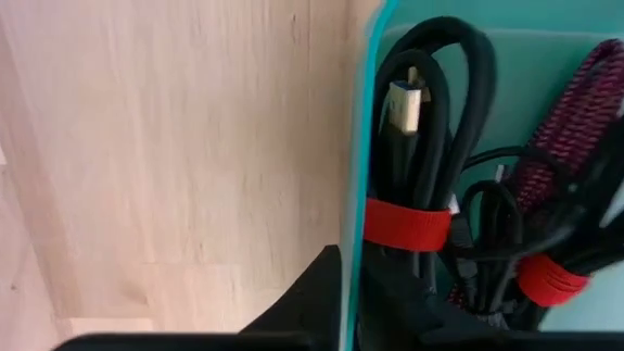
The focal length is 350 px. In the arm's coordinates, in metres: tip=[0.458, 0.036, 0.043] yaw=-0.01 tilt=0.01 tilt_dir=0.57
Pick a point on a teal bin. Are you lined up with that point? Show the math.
Teal bin: pixel (544, 33)
Going straight down, the gripper lands at: (343, 204)
Offset right in the picture ≈ 0.068 m
Offset up in the picture ≈ 0.067 m
Picture right, in the arm's axes = (cos(yaw), sin(yaw)) = (cos(-0.01), sin(-0.01)) = (1.000, -0.010)
Picture up, in the arm's axes = (-sin(yaw), cos(yaw)) = (0.010, 1.000)
Move = offset right · picture right + offset up · picture up = 0.068 · (1.000, -0.010) + 0.067 · (0.010, 1.000) = (0.069, 0.066) m
New position = tip + move = (0.458, 0.036) + (0.069, 0.066) = (0.527, 0.102) m
Length of the move = √(0.069² + 0.066²) = 0.095 m
Lined up (within 0.02 m)? 0.095 ≥ 0.02, so no
